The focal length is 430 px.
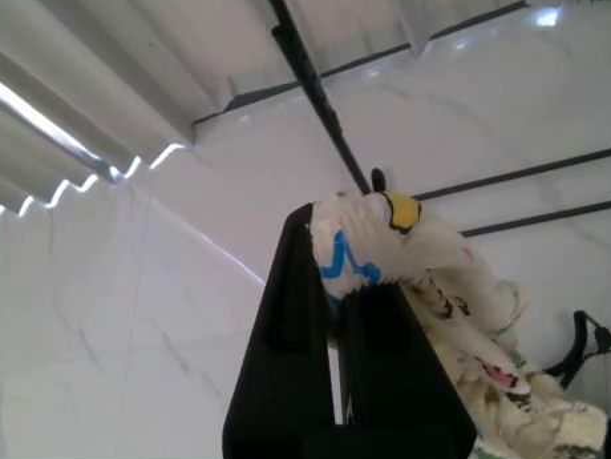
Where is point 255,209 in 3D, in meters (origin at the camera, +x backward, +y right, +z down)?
(-1.481, -0.173, -0.068)

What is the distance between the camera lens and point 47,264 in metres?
1.748

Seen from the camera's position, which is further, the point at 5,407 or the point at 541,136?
the point at 5,407

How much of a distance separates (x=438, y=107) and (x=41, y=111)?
133.7 cm

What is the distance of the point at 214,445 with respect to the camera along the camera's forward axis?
1.160 metres

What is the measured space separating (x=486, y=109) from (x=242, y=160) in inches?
32.98

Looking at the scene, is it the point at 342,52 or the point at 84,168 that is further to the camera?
the point at 84,168

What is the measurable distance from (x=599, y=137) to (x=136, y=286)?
1.505 m

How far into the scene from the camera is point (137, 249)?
1.603m

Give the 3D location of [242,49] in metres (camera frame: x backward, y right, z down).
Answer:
(-1.509, -0.224, -0.634)

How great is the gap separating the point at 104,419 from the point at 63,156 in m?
1.080

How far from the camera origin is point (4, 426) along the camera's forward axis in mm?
1465

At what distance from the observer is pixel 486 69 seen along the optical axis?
1.385m

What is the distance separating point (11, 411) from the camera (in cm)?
148.6

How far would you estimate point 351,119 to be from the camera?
1500 millimetres

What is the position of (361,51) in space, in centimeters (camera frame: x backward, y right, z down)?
(-154.6, 20.1, -63.6)

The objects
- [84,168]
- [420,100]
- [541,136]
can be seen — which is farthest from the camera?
[84,168]

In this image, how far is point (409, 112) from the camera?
1.424 m

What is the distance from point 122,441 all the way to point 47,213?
1.127m

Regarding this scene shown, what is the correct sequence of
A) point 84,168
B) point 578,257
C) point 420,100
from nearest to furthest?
1. point 578,257
2. point 420,100
3. point 84,168

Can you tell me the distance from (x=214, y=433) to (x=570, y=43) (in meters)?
1.541

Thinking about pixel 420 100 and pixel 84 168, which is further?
pixel 84 168

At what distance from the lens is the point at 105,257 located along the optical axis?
1.647 metres
